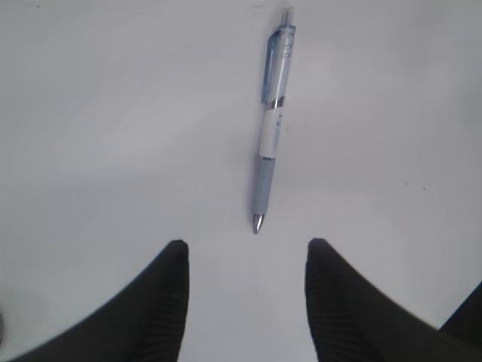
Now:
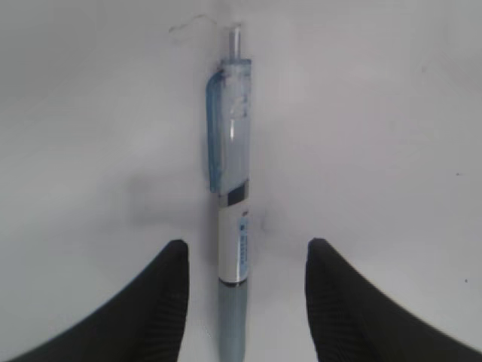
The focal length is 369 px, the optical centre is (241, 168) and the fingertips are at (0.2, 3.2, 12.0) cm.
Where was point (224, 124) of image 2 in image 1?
[277, 59]
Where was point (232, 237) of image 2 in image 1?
[270, 128]
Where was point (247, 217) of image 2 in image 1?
[281, 118]
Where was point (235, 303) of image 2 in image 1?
[266, 171]
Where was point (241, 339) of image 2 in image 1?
[266, 195]
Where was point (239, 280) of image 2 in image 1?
[270, 157]
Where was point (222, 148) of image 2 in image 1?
[273, 74]
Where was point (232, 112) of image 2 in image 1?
[282, 53]
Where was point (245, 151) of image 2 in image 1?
[285, 78]
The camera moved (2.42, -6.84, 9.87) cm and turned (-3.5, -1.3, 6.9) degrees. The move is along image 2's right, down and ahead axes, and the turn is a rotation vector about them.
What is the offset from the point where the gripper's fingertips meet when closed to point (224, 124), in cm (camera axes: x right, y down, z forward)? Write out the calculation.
In image 1: (277, 59)
Lens distortion: small
Corrected for the turn = (277, 59) rotated by (3.5, 1.3, -6.9) degrees = (271, 30)
Shift in y = 30 - 124 = -94 px
Pixels from centre = 30 - 168 = -138 px
Depth = (focal length * move down - pixels from centre * move ahead) / shift = (369 * (-6.84) - (-138) * 9.87) / (-94) = (-2523.96 - (-1362.06)) / (-94) = -1161.9 / (-94) = 12.4 cm
Right of the camera = (x - centre x) * depth / focal length = (224 - 241) * 12.4 / 369 = -0.6 cm
Down from the camera = (y - centre y) * depth / focal length = (124 - 168) * 12.4 / 369 = -1.5 cm
Offset = (right, down, depth) - fingertips = (-0.6, -1.5, 12.4) - (0.2, 3.2, 12.0) = (-0.8, -4.7, 0.4) cm
If I closed now, would that point be between the fingertips? no
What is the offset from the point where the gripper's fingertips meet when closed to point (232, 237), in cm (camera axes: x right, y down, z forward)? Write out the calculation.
In image 1: (270, 128)
Lens distortion: small
Corrected for the turn = (270, 128) rotated by (3.5, 1.3, -6.9) degrees = (272, 101)
Shift in y = 101 - 237 = -136 px
Pixels from centre = 101 - 168 = -67 px
Depth = (focal length * move down - pixels from centre * move ahead) / shift = (369 * (-6.84) - (-67) * 9.87) / (-136) = (-2523.96 - (-661.29)) / (-136) = -1862.67 / (-136) = 13.7 cm
Right of the camera = (x - centre x) * depth / focal length = (232 - 241) * 13.7 / 369 = -0.3 cm
Down from the camera = (y - centre y) * depth / focal length = (237 - 168) * 13.7 / 369 = 2.6 cm
Offset = (right, down, depth) - fingertips = (-0.3, 2.6, 13.7) - (0.2, 3.2, 12.0) = (-0.5, -0.6, 1.7) cm
If I closed now, would that point be between the fingertips? no
